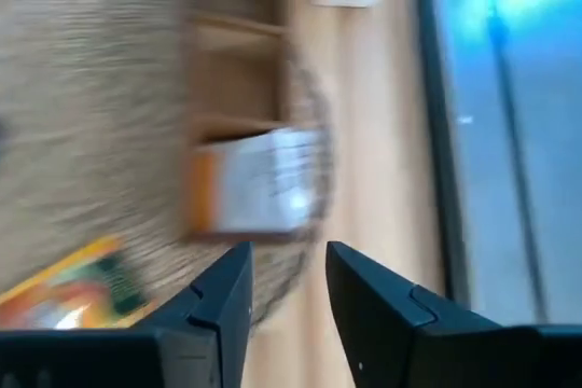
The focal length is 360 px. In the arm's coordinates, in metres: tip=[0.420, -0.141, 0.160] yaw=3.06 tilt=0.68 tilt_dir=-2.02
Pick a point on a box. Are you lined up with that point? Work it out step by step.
Box: at (233, 74)
Spot straight below the gripper: (216, 278)
Gap right in the picture ≈ 0.004 m
Gap up in the picture ≈ 0.155 m
Picture right, in the arm's axes = (cos(yaw), sin(yaw)) = (cos(3.06), sin(3.06)) = (-0.997, 0.082)
Picture up, in the arm's axes = (-sin(yaw), cos(yaw)) = (-0.082, -0.997)
Move = gap right * picture right + gap up * picture up = 0.004 * (-0.997, 0.082) + 0.155 * (-0.082, -0.997) = (-0.017, -0.154) m
Goal = tip + move = (0.420, -0.141) + (-0.017, -0.154) = (0.403, -0.295) m
Distance to move = sqrt((-0.017)^2 + (-0.154)^2) = 0.155 m
Lined up (within 0.02 m)? 0.155 >= 0.02, so no
